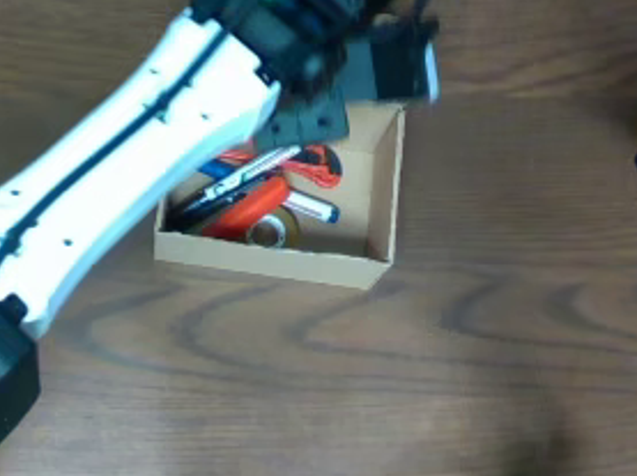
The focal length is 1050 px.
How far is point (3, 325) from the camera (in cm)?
44.5
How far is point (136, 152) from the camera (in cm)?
48.9
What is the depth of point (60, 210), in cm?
47.3
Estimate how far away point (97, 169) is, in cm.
48.3
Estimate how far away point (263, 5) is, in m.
0.53
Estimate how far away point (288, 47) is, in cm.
52.1
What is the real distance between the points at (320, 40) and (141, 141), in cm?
10.8
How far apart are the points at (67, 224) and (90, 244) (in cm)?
1.6
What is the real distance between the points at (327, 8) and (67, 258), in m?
0.19
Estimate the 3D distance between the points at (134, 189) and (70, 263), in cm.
4.6
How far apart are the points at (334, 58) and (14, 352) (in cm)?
22.1
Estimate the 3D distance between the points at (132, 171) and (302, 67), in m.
0.11
